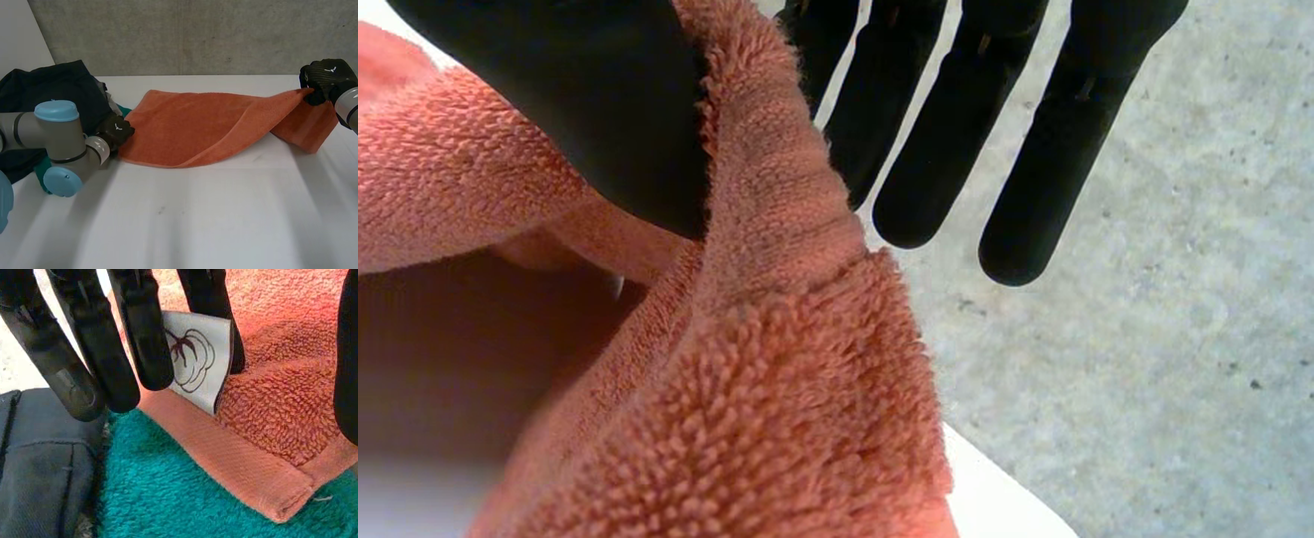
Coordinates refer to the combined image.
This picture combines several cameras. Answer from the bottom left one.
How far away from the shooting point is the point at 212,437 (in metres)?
0.14

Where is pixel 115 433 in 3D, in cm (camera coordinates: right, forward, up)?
(-2.7, 16.8, -1.3)

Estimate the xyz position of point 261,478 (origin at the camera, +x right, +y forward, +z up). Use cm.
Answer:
(2.5, 11.6, -2.3)

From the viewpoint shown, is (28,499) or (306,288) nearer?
(28,499)

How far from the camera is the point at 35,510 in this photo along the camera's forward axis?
119 millimetres

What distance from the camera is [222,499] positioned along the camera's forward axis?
0.12 metres

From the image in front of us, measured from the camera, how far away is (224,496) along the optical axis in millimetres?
122

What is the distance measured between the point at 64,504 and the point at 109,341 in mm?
54

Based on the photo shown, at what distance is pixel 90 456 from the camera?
0.15 m

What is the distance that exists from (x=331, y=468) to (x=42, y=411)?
11.7 cm

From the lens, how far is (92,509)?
0.433 ft

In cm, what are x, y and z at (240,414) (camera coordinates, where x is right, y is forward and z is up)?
(2.1, 13.4, -0.4)

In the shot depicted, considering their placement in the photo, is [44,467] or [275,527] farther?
[44,467]

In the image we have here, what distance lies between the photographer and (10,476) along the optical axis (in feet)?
0.46

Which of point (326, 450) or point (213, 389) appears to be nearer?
point (326, 450)

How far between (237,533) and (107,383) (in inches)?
2.52

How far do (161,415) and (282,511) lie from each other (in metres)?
0.07

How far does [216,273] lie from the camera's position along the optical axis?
0.15 m

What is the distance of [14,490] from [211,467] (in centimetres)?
6.6

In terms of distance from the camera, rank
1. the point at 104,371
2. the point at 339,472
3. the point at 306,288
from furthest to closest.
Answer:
the point at 306,288 → the point at 104,371 → the point at 339,472

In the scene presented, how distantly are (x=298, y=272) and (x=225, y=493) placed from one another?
111 mm

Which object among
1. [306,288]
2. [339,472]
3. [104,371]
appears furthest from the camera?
[306,288]

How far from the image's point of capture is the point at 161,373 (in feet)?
0.47
